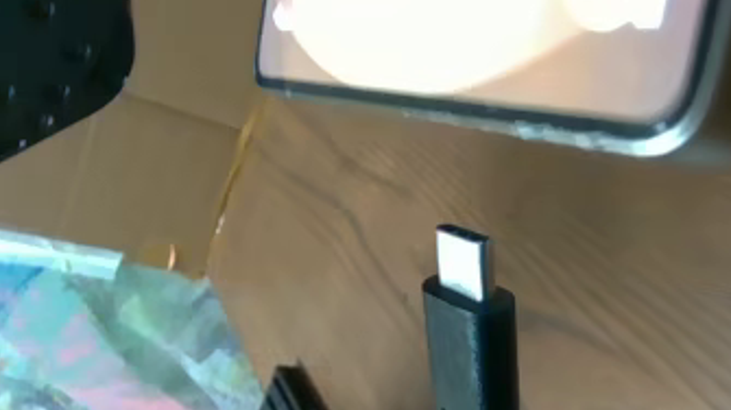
The distance from the camera to the charger at (476,374) is 3.3 in.
A straight line from the charger at (476,374) to the spot at pixel (186,236) would be 36.4 in long.
The spot at pixel (358,275) sits 23.9 in from the camera.
The spot at pixel (208,293) has a depth from the camera of 40.1 in.
Measured from the camera, the spot at pixel (86,382) is 39.5 in away.
Between the spot at pixel (302,70) and the spot at pixel (112,273), the one more in the foreground is the spot at pixel (302,70).
A straight line from the spot at pixel (112,273) to the spot at pixel (208,293) would be 5.0 in long.
The z-distance from the camera to the spot at pixel (105,214) is 36.5 in.
